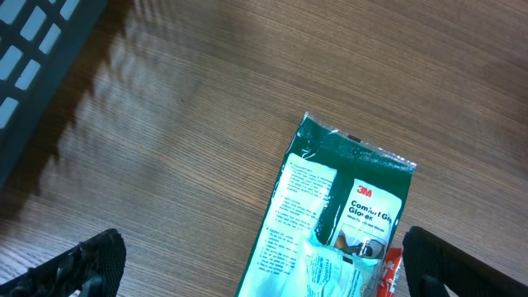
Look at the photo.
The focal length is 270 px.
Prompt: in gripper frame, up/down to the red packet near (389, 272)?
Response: Down: 142 mm.

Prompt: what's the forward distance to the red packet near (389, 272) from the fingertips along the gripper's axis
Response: 103 mm.

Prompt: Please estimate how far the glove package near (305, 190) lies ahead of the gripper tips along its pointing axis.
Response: 149 mm.

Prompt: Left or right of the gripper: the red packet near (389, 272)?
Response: Right.

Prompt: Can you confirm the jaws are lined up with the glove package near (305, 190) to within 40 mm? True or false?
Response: False.

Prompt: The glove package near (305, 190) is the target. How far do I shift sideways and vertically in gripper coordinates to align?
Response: Right: 40 mm and down: 81 mm.

